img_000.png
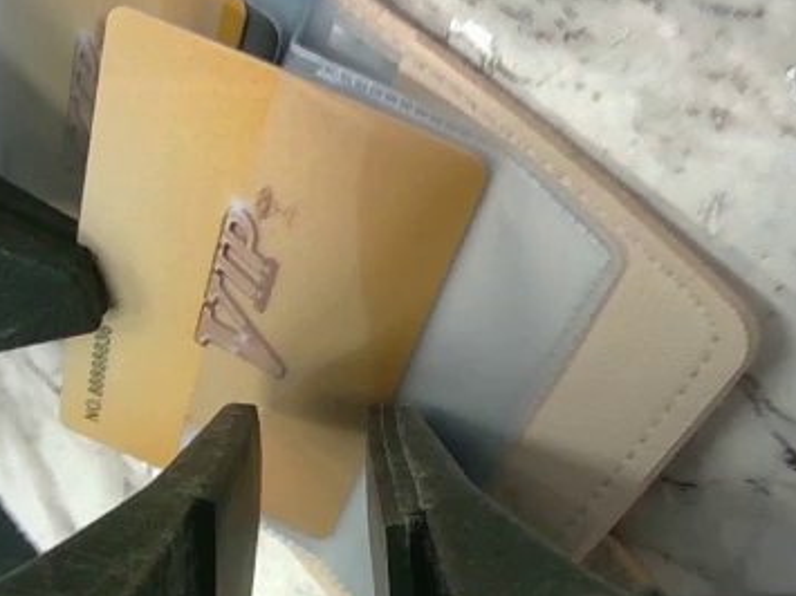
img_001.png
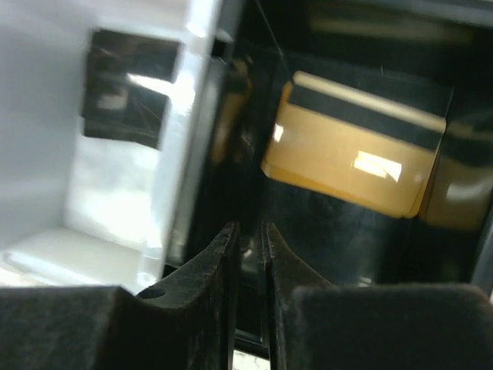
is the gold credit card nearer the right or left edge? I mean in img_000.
left
